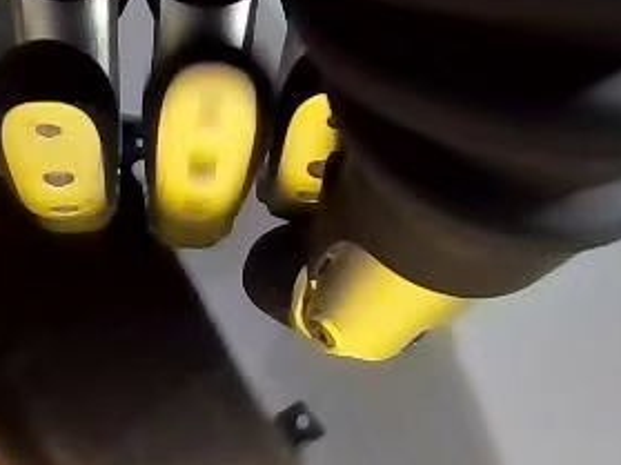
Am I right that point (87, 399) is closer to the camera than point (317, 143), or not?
no

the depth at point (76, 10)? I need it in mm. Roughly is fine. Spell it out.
ninety-nine millimetres

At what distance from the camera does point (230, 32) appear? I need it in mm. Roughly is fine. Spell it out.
eighty-five millimetres

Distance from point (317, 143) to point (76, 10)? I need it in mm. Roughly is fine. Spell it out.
forty-three millimetres

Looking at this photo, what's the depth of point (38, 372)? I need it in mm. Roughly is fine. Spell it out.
one hundred twenty-two millimetres

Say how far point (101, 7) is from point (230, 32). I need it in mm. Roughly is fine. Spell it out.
thirty millimetres

